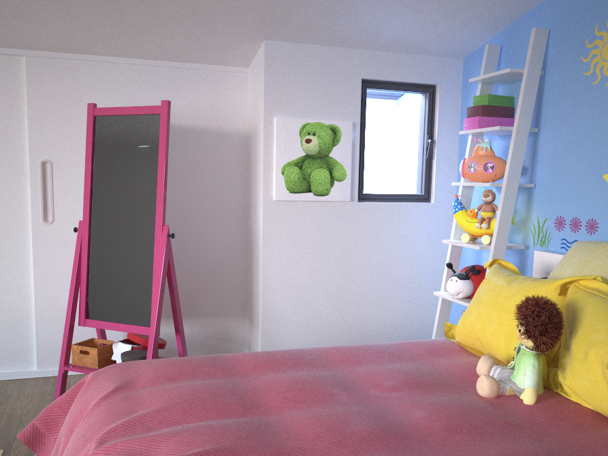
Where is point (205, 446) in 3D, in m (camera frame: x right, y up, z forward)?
(-0.24, -0.52, 1.42)

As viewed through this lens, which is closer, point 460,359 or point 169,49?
point 460,359

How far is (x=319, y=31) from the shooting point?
3.15 metres

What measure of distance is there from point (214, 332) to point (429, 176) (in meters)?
1.60

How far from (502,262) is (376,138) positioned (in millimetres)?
1249

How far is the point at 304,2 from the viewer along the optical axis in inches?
113

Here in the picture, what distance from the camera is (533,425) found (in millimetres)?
1627

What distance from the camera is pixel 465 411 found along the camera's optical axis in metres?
1.68

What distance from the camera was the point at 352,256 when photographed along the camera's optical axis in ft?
11.4

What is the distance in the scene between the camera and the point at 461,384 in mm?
1956

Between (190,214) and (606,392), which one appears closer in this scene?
(606,392)

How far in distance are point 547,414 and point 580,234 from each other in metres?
1.27

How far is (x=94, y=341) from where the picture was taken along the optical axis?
3148 mm

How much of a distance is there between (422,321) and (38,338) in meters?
2.23

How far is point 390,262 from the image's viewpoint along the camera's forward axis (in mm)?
3563

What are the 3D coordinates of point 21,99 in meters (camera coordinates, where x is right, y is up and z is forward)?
(-1.49, 0.68, 3.22)

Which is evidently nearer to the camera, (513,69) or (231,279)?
(513,69)

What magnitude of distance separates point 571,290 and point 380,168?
172 centimetres

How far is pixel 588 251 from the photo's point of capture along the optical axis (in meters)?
2.33

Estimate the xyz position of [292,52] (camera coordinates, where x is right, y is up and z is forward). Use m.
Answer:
(-0.06, 0.93, 3.28)

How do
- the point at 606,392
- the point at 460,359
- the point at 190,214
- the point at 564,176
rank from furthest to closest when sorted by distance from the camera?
the point at 190,214, the point at 564,176, the point at 460,359, the point at 606,392

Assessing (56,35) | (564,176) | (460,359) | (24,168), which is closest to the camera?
(460,359)

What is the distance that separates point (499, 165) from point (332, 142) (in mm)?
900
